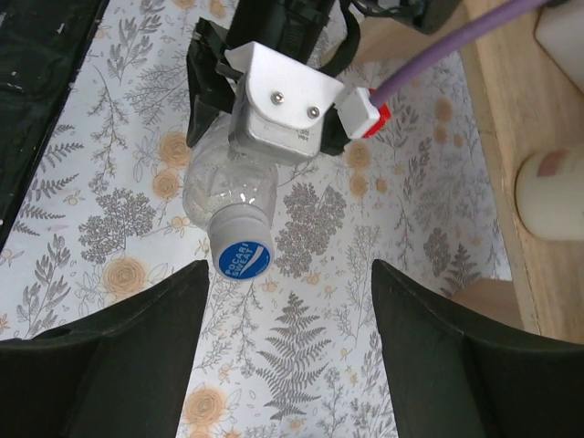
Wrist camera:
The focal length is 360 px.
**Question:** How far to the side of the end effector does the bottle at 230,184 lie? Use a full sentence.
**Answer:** To line the gripper up with the bottle at 230,184, it needs to move 3.1 centimetres left.

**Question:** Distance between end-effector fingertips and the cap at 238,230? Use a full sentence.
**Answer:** The cap at 238,230 lies roughly 3.3 centimetres from the fingertips.

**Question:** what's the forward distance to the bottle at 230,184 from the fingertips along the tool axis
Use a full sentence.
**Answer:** Along the tool axis, the bottle at 230,184 sits beyond the tool tip by 5.4 centimetres.

